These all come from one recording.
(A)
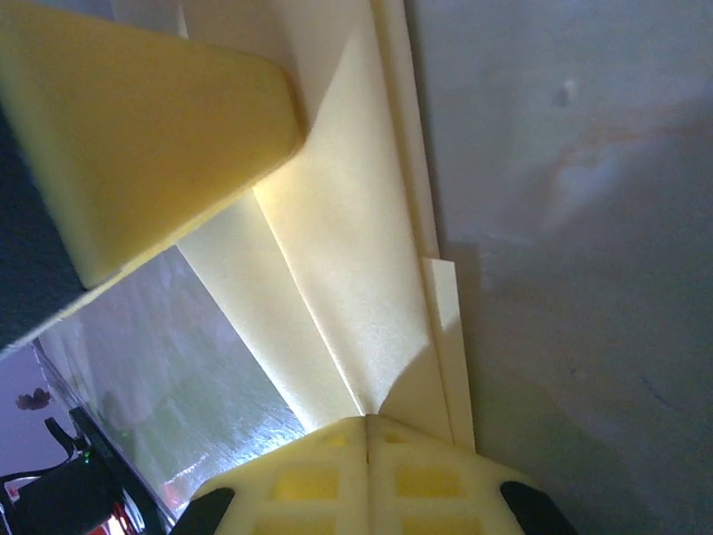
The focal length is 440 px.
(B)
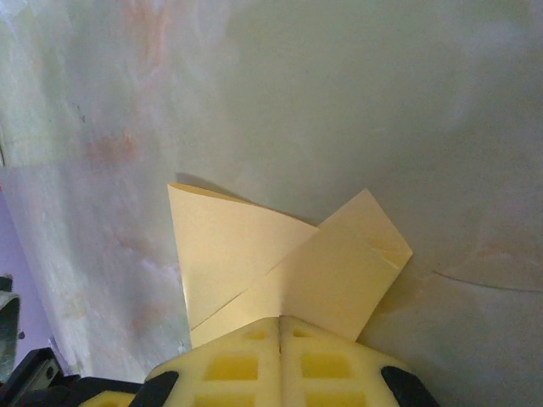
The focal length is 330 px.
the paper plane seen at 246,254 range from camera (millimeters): 97
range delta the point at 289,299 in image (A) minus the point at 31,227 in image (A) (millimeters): 50
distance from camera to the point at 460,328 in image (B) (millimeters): 59
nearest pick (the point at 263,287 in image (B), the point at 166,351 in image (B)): point at 263,287 in image (B)
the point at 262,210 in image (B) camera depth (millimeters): 87
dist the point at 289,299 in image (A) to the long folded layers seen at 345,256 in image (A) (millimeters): 28
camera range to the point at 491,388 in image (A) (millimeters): 68
